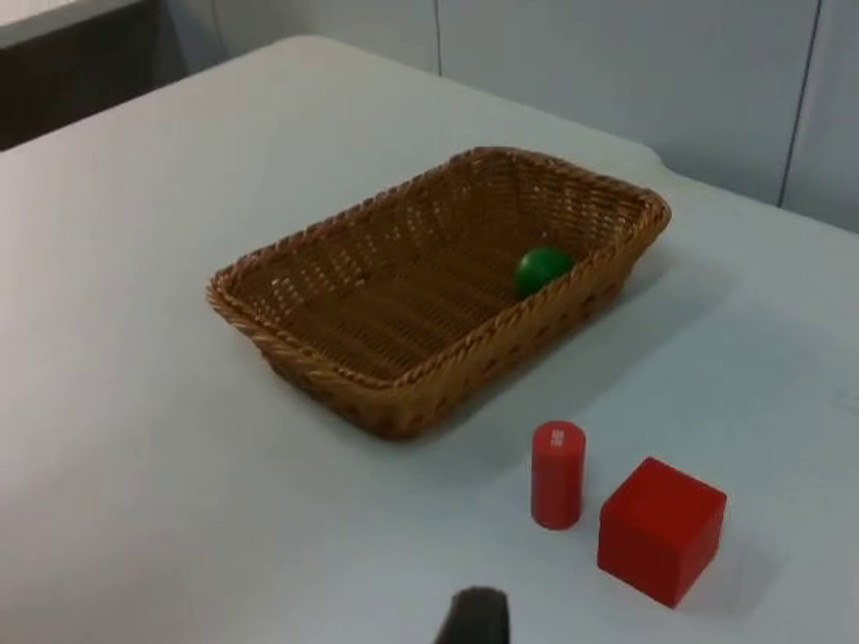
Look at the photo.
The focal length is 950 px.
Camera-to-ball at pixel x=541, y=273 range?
65.1cm
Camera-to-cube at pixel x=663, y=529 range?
47.4cm
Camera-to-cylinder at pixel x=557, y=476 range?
51.0cm
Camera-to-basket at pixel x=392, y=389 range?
53.4cm
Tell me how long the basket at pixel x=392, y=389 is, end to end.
29.9cm
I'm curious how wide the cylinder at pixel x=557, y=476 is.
2.8cm
